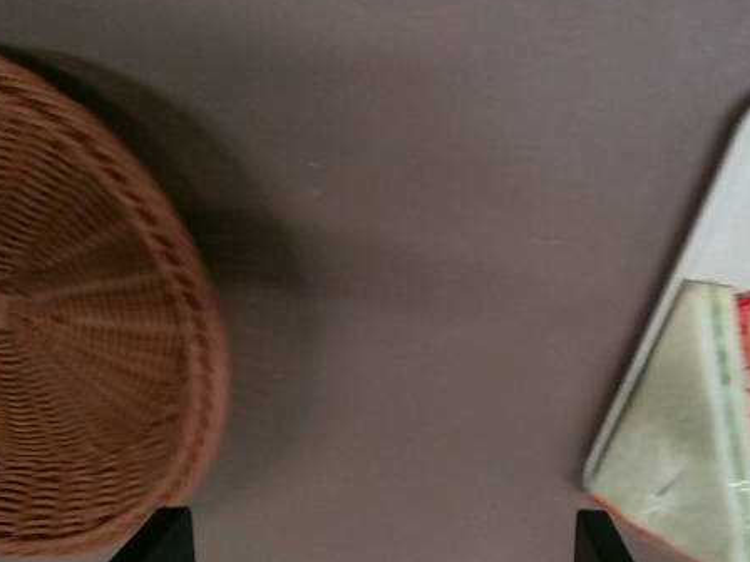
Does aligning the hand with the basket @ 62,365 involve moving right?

No.

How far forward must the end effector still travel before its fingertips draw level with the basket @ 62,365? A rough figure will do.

0.21 metres.

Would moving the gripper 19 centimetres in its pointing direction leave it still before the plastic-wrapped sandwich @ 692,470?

No.

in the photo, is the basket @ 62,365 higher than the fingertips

Yes.

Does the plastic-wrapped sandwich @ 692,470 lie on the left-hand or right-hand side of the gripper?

Right.

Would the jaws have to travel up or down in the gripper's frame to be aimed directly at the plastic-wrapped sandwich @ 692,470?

Down.

